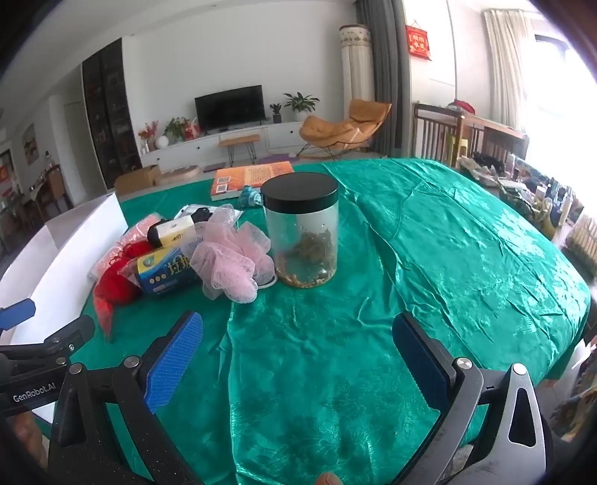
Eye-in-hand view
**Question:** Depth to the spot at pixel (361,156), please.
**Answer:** 237.7 cm.

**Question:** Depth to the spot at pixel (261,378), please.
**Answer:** 18.7 cm.

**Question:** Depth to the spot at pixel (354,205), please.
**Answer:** 43.1 cm.

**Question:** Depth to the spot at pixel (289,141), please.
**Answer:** 267.1 cm.

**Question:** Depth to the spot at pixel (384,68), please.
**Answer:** 186.1 cm.

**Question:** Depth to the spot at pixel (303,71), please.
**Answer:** 228.4 cm.

